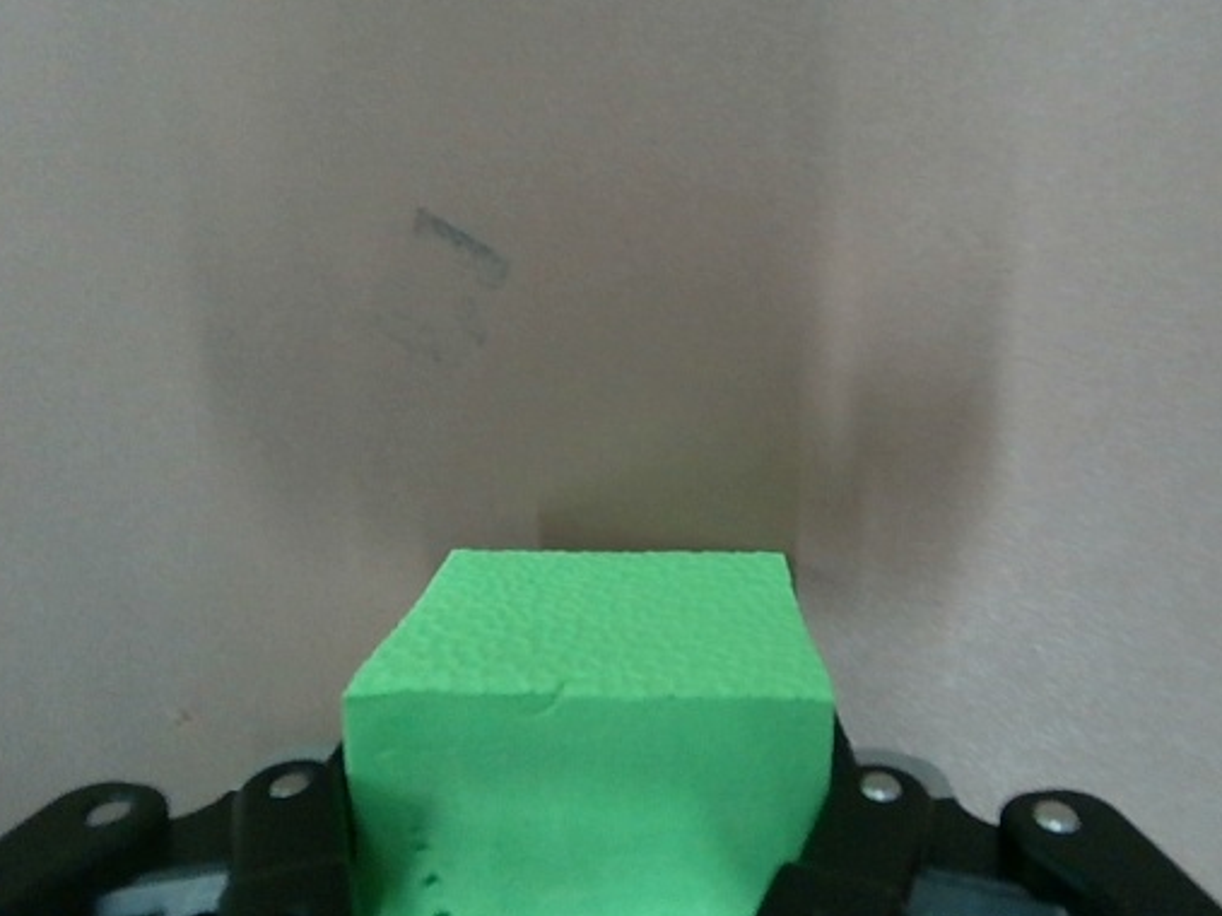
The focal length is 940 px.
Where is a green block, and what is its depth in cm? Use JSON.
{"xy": [589, 736], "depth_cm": 11.1}
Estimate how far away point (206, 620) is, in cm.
19.2
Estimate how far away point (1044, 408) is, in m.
0.156
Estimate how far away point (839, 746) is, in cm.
12.6
